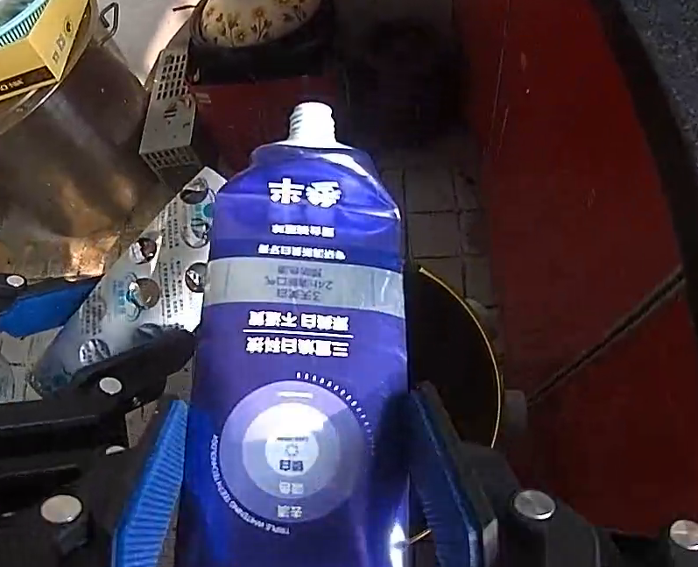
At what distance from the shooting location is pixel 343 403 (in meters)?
0.114

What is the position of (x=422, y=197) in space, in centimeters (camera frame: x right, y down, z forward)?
(14.1, -16.2, 100.7)

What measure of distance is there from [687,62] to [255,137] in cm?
86.7

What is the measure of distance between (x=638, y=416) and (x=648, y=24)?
0.214m

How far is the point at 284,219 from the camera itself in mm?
134

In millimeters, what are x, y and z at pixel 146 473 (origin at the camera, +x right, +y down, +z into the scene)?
(-34, 33, 83)

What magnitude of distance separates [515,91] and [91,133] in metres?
0.718

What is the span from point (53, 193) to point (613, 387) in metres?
0.983

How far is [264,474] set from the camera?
10.6 centimetres

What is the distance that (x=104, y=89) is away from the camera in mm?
851

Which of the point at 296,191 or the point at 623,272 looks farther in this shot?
the point at 623,272

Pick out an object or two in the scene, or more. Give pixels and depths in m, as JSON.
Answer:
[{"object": "blue toothpaste tube", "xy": [305, 400], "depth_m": 0.113}]

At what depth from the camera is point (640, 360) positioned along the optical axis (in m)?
0.278

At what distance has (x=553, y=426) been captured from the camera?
1.561ft

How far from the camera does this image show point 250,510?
0.103m

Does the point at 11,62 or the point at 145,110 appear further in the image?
the point at 145,110

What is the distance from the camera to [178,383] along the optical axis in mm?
200

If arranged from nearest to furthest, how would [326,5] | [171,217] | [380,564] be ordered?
[380,564] < [171,217] < [326,5]
